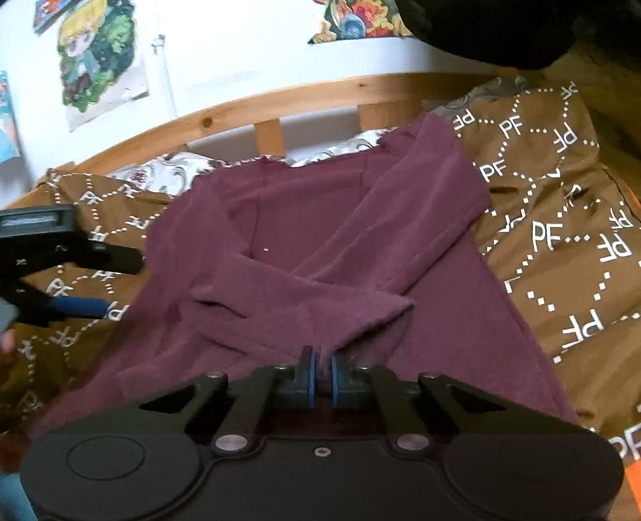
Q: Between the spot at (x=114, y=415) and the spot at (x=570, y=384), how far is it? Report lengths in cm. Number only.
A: 20.3
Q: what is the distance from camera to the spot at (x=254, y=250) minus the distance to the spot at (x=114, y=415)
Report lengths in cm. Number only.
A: 27.2
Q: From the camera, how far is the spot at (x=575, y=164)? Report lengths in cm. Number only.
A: 21.6
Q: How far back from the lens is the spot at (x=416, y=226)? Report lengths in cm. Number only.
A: 26.8
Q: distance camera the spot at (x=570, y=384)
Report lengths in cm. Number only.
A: 11.9
